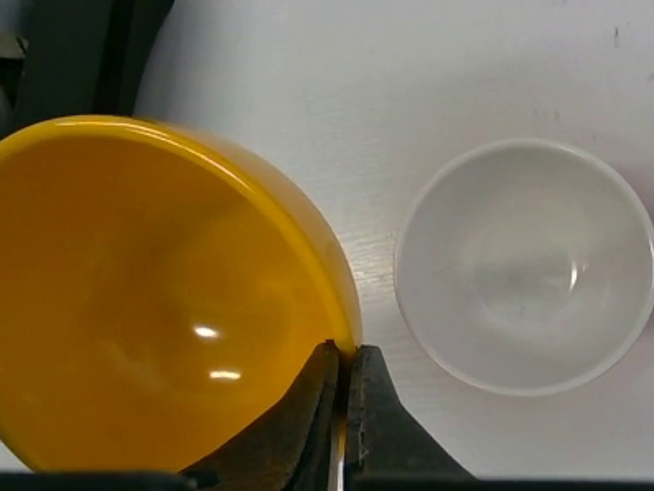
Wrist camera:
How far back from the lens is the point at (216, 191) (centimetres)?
About 18.3 centimetres from the camera.
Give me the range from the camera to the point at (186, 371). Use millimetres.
Depth: 204 millimetres.
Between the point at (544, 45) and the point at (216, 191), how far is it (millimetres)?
Close to 241 millimetres.
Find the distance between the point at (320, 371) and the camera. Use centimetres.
About 12.2 centimetres.
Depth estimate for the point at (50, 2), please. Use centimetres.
Close to 33.8 centimetres.
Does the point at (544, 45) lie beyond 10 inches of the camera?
Yes.
